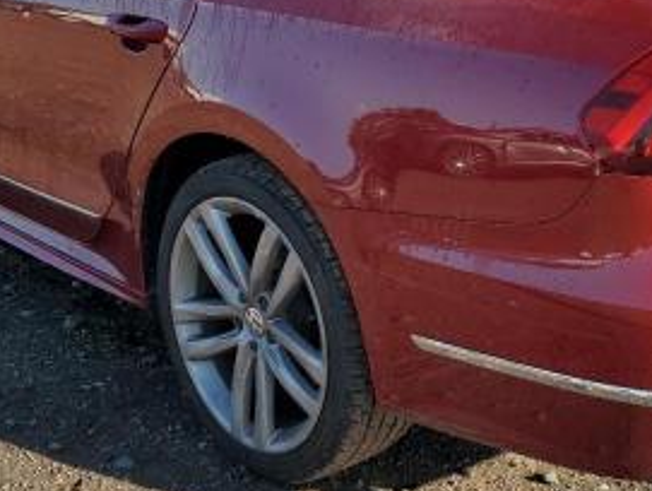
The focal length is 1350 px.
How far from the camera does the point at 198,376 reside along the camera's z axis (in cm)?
345

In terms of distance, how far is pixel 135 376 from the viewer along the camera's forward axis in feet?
12.8

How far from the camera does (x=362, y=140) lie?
2720 mm

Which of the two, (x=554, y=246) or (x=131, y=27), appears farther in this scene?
(x=131, y=27)

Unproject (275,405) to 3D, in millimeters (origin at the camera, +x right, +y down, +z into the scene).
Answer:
(-118, 381, 3268)

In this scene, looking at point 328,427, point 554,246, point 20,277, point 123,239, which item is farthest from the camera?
point 20,277

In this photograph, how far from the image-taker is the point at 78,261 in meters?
3.81

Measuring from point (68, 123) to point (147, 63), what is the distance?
19.0 inches

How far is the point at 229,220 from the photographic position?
10.6 ft

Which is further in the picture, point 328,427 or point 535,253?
point 328,427

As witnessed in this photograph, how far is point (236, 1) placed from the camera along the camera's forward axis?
304cm

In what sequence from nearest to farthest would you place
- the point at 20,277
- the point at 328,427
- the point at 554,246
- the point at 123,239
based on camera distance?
the point at 554,246 → the point at 328,427 → the point at 123,239 → the point at 20,277

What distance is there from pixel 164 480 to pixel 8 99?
1.27 meters

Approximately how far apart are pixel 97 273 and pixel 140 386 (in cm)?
35

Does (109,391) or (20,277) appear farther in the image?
(20,277)

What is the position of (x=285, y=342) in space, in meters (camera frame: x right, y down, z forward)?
(-0.09, 0.22, 3.14)

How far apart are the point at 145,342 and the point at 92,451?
26.0 inches

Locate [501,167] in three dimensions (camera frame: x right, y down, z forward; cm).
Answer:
(32, -14, 248)

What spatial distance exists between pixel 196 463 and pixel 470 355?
1.06 m

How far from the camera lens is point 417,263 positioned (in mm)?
2656

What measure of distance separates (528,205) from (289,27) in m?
0.74

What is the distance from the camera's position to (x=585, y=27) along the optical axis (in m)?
2.39

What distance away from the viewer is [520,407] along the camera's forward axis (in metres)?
2.59
